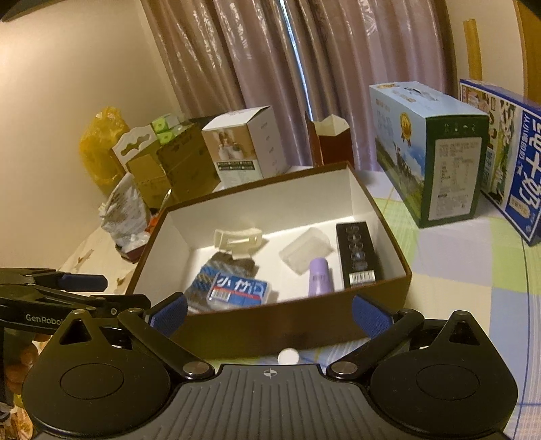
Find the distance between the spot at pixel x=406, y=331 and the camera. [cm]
7.2 centimeters
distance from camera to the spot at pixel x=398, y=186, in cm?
46.7 centimeters
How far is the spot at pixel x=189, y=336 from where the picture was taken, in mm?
273 millimeters
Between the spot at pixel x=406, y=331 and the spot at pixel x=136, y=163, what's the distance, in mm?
1315 millimeters
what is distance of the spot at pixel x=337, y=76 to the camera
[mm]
1117 millimeters
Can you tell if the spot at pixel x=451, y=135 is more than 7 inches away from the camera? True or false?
true
